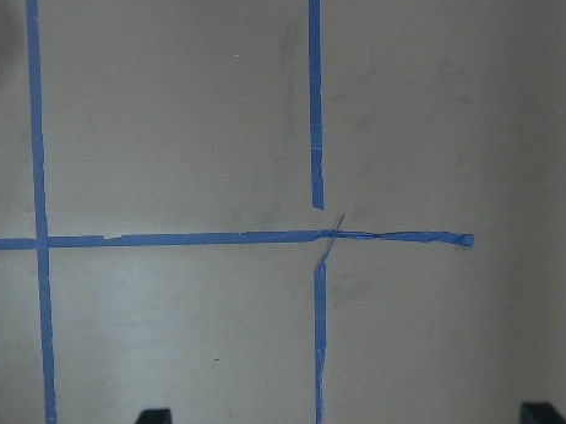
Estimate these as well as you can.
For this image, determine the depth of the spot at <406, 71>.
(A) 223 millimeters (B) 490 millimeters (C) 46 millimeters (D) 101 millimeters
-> (B) 490 millimeters
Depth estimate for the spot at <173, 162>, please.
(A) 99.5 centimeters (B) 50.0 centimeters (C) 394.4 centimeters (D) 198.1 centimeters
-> (B) 50.0 centimeters
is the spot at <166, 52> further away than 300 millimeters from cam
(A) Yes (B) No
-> (A) Yes
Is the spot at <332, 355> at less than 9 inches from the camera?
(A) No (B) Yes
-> (A) No
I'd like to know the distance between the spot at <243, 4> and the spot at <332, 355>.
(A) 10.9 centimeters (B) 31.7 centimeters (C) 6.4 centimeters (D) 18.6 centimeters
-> (B) 31.7 centimeters
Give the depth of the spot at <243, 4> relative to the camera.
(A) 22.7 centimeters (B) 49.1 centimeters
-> (B) 49.1 centimeters
